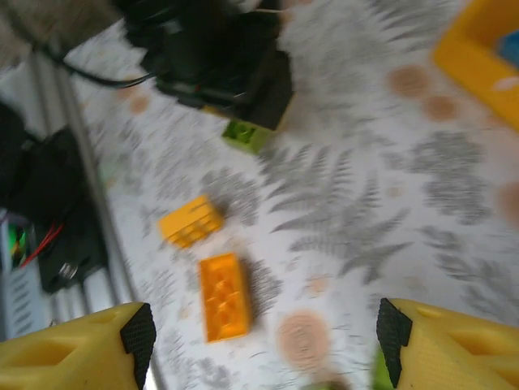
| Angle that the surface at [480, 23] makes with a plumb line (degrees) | 3 |
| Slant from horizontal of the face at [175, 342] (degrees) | 0 |
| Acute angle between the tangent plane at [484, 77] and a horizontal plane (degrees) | 48 |
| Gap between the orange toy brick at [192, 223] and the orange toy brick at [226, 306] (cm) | 2.4 |
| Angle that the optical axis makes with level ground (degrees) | 62 |
